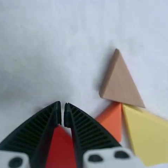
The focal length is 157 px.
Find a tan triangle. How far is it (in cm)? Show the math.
Pixel: (120, 82)
Edge pixels: (99, 92), (131, 77)
Span in pixels = √((131 − 99)² + (92 − 77)²) = 35 px
Real span ≈ 2.5 cm
Distance from the camera = focal length × real span / span in pixels = 157 × 2.5 / 35 = 11.2 cm
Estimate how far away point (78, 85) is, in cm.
11.7
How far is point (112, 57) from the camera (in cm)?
10.7
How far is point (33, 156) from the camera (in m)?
0.078
